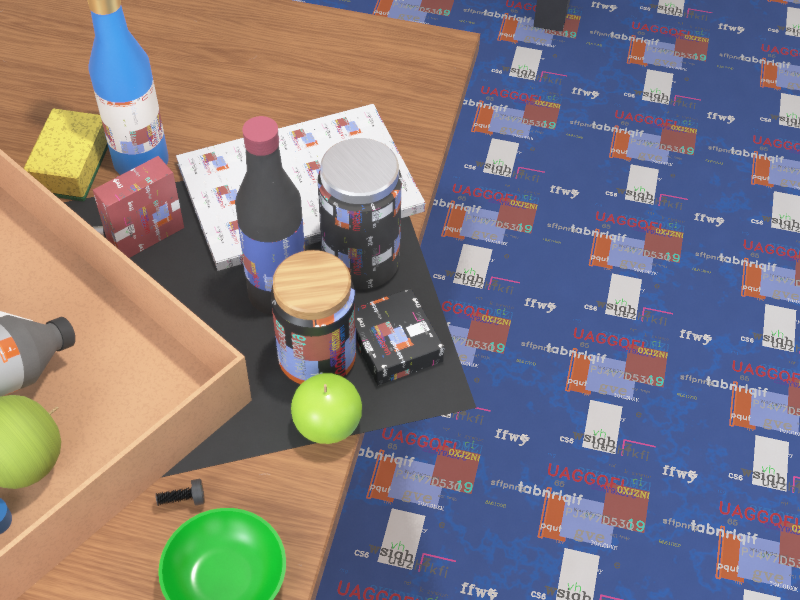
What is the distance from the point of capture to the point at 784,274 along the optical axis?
2.033 metres

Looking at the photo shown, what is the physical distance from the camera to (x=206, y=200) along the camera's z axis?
1.241 metres

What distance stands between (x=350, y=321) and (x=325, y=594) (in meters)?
0.732

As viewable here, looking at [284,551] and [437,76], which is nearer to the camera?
[284,551]

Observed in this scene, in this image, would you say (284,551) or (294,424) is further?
(294,424)

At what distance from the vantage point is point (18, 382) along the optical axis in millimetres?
1050

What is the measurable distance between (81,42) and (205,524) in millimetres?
658

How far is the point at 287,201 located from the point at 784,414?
110.8cm

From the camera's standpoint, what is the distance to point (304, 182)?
49.52 inches

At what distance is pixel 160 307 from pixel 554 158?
1204 millimetres

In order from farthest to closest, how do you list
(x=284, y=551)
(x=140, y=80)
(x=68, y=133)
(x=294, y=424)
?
1. (x=68, y=133)
2. (x=140, y=80)
3. (x=294, y=424)
4. (x=284, y=551)

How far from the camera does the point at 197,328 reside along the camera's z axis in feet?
3.561

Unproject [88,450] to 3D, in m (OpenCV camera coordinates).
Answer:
(-0.283, 0.137, 1.078)

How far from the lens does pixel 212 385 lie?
1041 mm

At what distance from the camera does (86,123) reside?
4.160 ft

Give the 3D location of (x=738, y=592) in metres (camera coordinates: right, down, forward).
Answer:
(0.483, 0.417, 1.695)

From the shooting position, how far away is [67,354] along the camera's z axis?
3.735ft
